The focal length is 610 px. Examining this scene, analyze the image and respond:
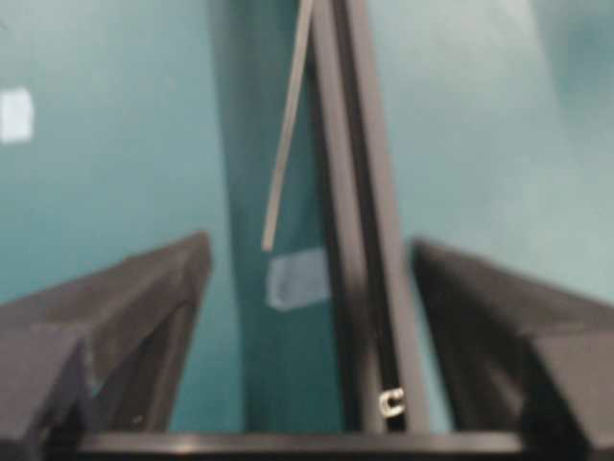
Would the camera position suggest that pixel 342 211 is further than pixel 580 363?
Yes

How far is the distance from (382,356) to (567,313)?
0.08 meters

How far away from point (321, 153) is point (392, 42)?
80mm

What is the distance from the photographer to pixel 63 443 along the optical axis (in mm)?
86

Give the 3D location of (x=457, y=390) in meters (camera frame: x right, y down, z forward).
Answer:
(0.034, 0.035, 0.131)

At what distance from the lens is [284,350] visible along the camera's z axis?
0.20 m

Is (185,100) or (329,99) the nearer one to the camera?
(329,99)

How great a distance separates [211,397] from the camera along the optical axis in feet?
0.63

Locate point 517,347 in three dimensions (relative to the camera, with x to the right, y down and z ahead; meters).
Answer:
(0.035, 0.019, 0.096)

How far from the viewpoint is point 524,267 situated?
8.80 inches

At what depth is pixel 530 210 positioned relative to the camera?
0.23 m

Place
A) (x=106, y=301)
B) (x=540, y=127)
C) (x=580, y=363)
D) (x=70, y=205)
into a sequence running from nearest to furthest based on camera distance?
(x=580, y=363)
(x=106, y=301)
(x=70, y=205)
(x=540, y=127)

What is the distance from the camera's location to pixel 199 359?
194mm

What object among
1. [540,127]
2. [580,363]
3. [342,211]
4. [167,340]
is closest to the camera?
[580,363]

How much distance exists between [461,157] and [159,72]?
118 mm

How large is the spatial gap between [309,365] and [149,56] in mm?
125

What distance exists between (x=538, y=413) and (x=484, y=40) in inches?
7.86

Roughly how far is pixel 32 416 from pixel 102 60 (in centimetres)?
16.7

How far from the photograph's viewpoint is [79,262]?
0.20 meters

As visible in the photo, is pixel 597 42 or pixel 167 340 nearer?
pixel 167 340

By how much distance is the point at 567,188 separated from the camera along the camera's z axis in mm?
238

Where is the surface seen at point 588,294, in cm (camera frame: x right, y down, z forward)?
(10.8, 2.5, 22.5)

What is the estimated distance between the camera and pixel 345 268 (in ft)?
0.59
